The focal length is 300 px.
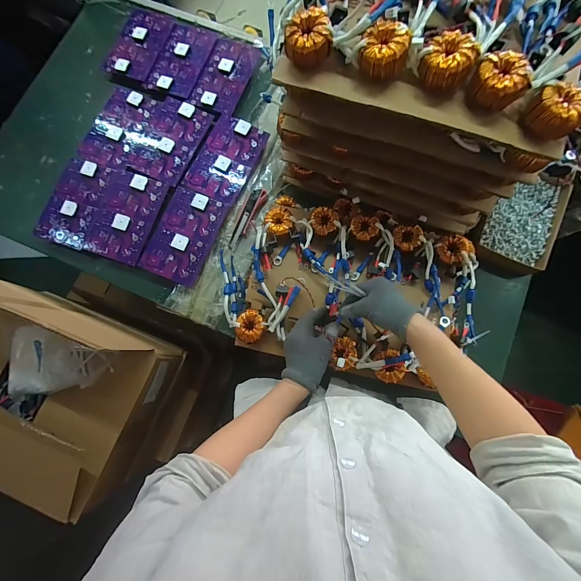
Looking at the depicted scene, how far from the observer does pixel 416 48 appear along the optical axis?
1.233ft

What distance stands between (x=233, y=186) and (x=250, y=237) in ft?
0.392

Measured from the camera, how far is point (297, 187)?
691mm

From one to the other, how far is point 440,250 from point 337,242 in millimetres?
201

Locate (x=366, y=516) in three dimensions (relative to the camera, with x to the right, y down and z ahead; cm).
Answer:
(6.0, 17.8, 23.3)

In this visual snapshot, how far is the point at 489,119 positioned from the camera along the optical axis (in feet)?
1.260

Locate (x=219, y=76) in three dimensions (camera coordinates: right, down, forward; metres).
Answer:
(-0.169, -0.513, 0.710)

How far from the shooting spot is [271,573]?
19.7 centimetres

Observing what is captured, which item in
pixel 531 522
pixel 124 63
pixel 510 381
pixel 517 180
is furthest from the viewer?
pixel 510 381

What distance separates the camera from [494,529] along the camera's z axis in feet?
0.760

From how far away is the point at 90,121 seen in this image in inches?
29.57

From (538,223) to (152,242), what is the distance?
82.7cm

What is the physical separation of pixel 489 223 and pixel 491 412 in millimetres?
424

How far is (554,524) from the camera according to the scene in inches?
9.72

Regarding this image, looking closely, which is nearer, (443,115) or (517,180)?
(443,115)

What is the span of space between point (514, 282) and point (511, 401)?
40.2cm

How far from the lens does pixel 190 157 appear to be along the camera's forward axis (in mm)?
680

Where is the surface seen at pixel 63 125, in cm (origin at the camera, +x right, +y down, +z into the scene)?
(-56.1, -40.8, 73.3)

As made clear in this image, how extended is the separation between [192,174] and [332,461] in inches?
24.71

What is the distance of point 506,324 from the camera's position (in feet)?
2.126

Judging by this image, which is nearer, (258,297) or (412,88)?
(412,88)

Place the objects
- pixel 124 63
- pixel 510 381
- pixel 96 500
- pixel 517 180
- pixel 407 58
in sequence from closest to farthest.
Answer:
pixel 407 58 < pixel 517 180 < pixel 96 500 < pixel 124 63 < pixel 510 381

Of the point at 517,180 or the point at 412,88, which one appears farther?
the point at 517,180
